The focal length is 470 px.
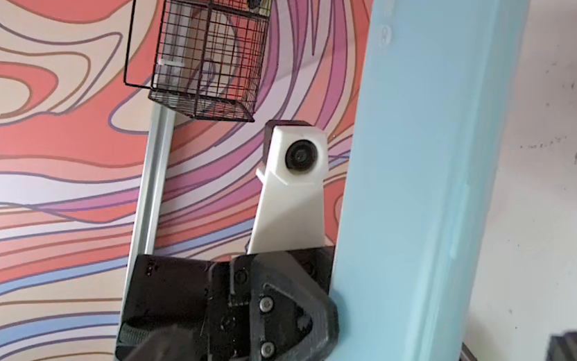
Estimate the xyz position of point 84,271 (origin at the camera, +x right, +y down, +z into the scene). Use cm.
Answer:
(-27.0, 10.8, 74.0)

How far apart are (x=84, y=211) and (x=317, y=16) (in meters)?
0.41

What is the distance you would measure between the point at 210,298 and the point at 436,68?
0.20 meters

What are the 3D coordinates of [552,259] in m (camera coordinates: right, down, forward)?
(0.246, 0.070, 0.415)

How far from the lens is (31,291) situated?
738 millimetres

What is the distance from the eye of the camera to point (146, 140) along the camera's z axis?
70.2 centimetres

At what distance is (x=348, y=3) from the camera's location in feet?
2.29

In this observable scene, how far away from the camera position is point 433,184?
0.16 meters

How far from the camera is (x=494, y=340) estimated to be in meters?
0.49

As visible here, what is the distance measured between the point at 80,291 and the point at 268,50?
407 millimetres

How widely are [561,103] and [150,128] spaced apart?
0.53 m

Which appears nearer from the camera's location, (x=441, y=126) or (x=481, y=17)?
(x=481, y=17)

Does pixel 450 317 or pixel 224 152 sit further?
pixel 224 152

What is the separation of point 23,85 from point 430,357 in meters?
0.65

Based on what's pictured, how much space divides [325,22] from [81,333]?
53.9 cm

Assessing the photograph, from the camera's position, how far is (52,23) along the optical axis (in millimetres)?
645

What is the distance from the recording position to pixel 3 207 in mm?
702

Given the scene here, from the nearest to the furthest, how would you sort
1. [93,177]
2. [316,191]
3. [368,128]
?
[368,128]
[316,191]
[93,177]

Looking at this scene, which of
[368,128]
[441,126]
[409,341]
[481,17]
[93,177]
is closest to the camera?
[481,17]

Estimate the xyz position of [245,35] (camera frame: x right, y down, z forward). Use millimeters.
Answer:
(-60, -197, 671)

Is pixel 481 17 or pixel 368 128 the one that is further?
pixel 368 128

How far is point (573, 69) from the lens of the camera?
39.3 cm

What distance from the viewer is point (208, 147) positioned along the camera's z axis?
2.376ft
